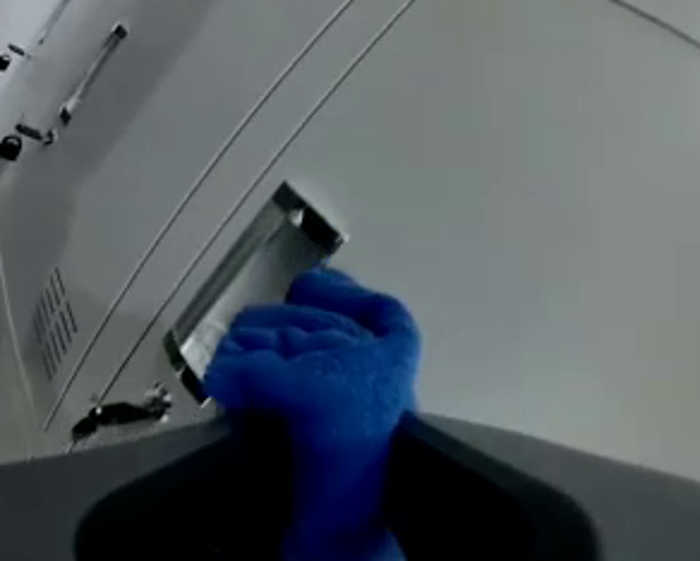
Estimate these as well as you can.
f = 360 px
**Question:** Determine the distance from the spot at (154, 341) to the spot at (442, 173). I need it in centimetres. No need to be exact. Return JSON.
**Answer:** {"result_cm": 16}

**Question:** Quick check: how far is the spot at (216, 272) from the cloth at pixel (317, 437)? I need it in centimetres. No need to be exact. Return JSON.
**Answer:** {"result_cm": 10}

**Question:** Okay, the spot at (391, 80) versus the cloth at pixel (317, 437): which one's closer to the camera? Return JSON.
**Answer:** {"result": "cloth at pixel (317, 437)"}

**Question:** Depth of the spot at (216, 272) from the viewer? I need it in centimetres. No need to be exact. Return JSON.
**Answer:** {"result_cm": 16}

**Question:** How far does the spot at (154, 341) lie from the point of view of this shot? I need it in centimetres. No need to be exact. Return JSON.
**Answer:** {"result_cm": 17}

